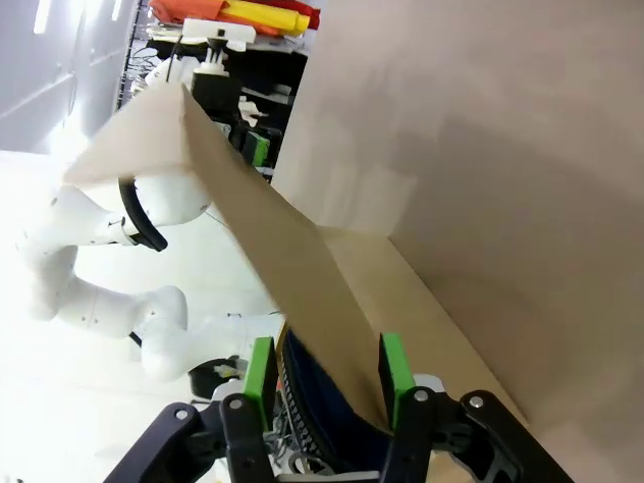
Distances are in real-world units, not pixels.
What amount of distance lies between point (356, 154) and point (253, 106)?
4.697ft

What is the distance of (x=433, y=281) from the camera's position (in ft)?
1.020

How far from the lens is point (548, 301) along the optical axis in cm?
20.1

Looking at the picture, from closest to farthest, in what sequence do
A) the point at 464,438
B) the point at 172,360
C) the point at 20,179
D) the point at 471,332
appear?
1. the point at 464,438
2. the point at 471,332
3. the point at 172,360
4. the point at 20,179

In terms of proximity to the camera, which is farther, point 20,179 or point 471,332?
point 20,179

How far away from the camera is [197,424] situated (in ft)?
0.310

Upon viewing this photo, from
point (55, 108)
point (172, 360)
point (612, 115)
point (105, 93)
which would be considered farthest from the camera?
point (105, 93)

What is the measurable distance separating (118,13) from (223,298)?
4556 mm

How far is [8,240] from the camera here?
4.826ft

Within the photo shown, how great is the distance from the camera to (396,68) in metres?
0.400

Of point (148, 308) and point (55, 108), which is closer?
point (148, 308)

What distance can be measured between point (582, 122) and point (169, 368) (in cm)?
82.1

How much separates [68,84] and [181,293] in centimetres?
367.7

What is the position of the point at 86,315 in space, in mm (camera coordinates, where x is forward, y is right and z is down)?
(705, -534, 164)

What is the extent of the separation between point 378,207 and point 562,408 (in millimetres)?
290

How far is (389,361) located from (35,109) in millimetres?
3652

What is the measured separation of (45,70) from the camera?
2377mm

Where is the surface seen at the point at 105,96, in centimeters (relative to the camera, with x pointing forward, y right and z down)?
(459.1, -325.6, -220.6)

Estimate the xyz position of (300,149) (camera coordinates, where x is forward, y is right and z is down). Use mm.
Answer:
(700, -42, -179)

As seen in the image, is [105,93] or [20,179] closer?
[20,179]

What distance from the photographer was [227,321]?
859 millimetres

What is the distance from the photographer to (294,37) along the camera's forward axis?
5.185 ft

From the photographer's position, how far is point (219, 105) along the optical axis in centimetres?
34.9
